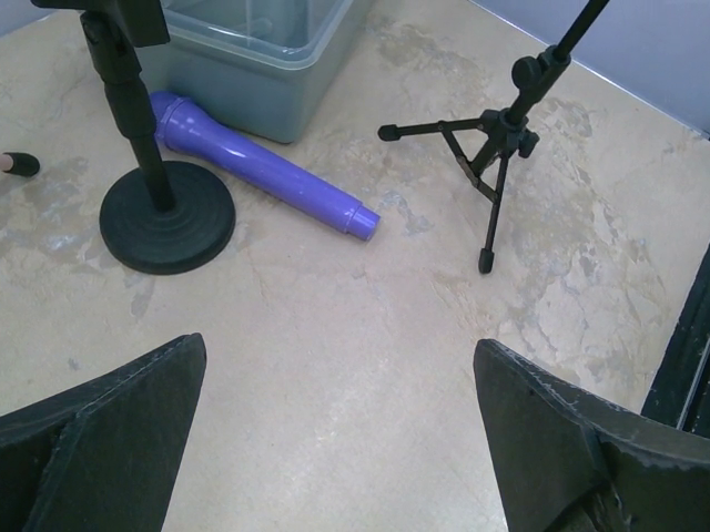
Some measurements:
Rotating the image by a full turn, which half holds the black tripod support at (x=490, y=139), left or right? right
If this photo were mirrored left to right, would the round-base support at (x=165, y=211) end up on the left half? no
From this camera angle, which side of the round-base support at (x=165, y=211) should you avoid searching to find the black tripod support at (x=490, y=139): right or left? left
